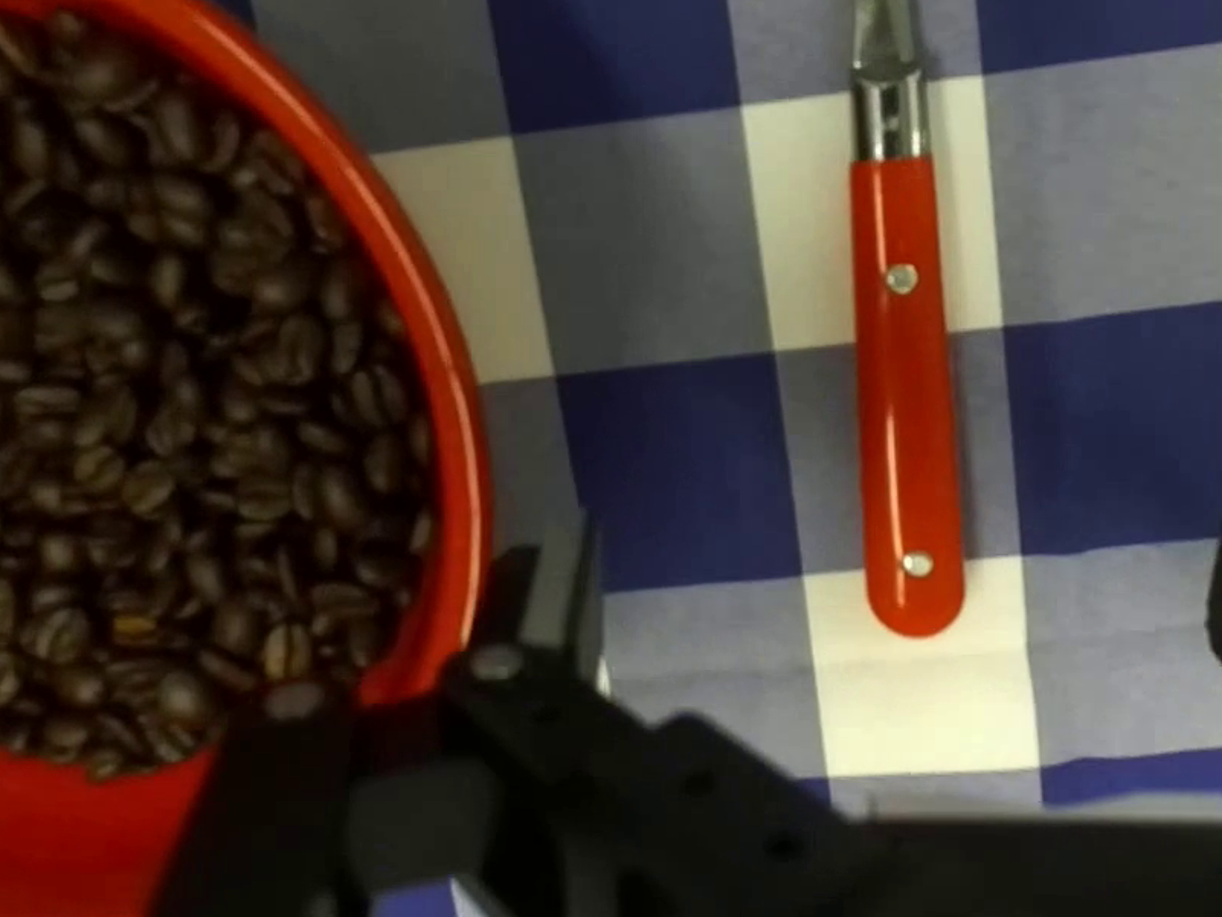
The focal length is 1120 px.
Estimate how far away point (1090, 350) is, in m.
0.199
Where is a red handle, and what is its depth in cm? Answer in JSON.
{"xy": [911, 493], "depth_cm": 19.9}
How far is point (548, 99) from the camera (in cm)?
19.4
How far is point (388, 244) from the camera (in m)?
0.148
